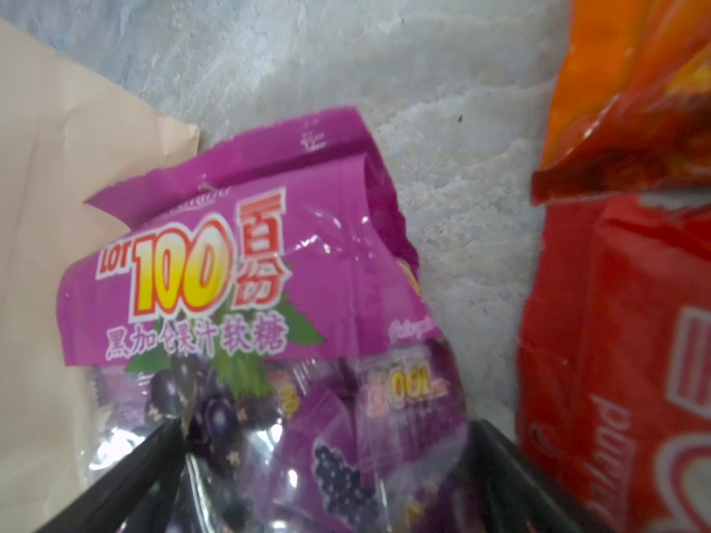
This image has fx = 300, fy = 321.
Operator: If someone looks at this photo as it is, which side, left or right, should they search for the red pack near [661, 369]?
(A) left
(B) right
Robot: (B)
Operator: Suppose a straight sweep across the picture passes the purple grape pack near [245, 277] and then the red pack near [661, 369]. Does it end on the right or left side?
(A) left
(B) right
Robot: (B)
